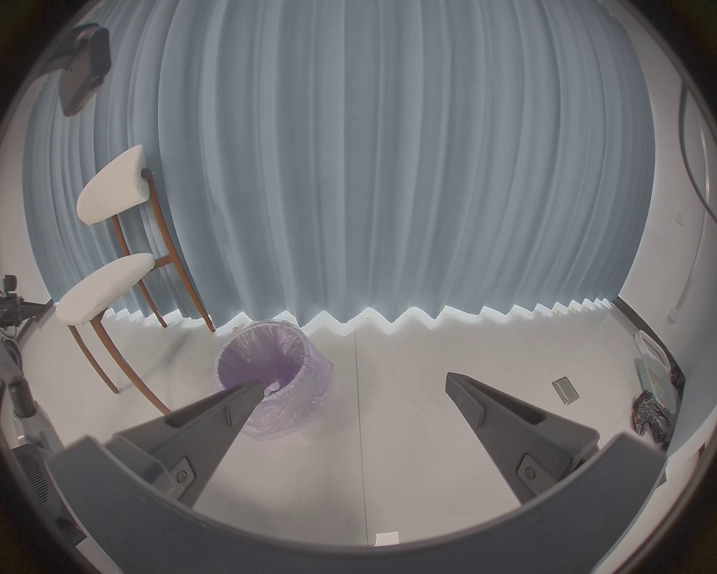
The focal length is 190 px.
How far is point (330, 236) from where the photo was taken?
613 millimetres

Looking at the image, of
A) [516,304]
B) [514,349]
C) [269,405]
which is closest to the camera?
[269,405]

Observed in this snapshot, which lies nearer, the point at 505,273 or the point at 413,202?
the point at 413,202

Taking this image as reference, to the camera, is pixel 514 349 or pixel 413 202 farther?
pixel 514 349

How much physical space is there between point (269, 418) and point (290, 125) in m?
0.709

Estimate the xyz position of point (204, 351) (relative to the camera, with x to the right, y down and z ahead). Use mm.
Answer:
(-651, 273, 661)

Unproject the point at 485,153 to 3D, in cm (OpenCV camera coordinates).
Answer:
(38.0, -39.7, 44.1)

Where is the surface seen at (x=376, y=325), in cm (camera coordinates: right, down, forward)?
(7.8, 16.1, 80.4)

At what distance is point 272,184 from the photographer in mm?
507

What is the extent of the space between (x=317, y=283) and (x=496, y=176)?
2.402 ft

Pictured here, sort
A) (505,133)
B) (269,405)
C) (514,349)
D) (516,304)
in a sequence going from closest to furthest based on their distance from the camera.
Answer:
(269,405), (505,133), (514,349), (516,304)

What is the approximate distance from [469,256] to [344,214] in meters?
0.477

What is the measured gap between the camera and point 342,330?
784mm

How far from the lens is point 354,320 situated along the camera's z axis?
83.3 cm

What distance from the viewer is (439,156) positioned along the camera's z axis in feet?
1.551

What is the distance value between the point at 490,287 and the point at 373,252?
1.714 feet

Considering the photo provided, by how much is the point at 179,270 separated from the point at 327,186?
2.046 ft

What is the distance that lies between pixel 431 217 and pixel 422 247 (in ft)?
0.358

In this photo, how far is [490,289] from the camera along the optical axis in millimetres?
730

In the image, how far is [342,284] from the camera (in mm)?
676

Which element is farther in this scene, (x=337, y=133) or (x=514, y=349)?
(x=514, y=349)

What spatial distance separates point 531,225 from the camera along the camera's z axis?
0.563 metres

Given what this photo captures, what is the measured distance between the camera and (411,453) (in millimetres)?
400
